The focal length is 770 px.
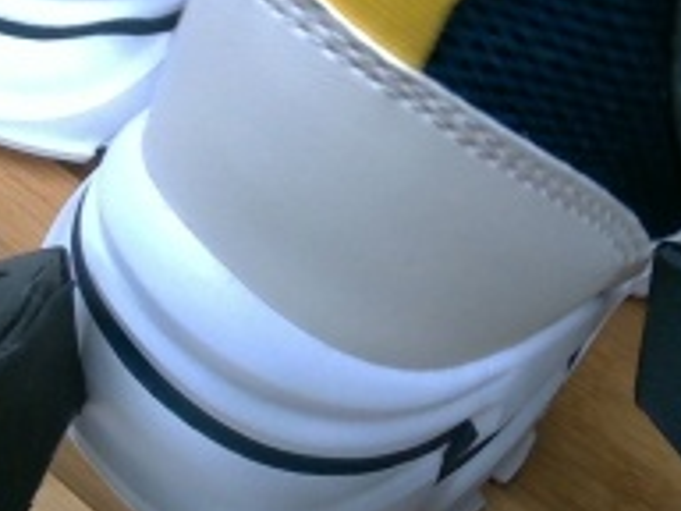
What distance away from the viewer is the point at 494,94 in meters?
0.075

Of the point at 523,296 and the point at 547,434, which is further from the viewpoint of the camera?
the point at 547,434

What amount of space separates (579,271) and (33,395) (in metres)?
0.061

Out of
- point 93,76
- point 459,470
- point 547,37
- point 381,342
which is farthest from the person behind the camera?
point 93,76

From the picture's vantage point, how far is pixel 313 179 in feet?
0.268

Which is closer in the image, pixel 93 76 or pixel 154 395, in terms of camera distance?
pixel 154 395

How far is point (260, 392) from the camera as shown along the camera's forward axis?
9.4 cm

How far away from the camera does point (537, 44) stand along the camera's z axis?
0.237 ft

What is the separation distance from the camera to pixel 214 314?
0.311 feet

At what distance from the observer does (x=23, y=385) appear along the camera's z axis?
0.250 ft

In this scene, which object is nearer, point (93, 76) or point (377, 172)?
point (377, 172)

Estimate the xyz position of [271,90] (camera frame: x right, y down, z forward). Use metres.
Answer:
(-0.007, -0.017, 0.079)

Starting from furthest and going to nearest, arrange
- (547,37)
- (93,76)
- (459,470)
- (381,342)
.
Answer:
(93,76) > (459,470) > (381,342) > (547,37)

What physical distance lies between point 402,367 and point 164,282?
3.3cm

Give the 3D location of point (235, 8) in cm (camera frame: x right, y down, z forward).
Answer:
(-1.1, -2.5, 7.8)

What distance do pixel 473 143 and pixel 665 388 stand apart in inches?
1.55

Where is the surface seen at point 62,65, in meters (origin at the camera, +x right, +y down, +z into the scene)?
(-0.050, -0.034, 0.134)

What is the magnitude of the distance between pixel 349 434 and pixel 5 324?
1.81 inches

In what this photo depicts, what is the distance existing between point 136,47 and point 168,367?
0.249 feet

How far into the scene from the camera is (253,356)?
9.5 centimetres

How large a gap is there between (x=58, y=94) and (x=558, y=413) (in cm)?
10.9

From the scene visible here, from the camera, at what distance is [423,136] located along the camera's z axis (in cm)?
7.6

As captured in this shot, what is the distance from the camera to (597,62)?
73 millimetres
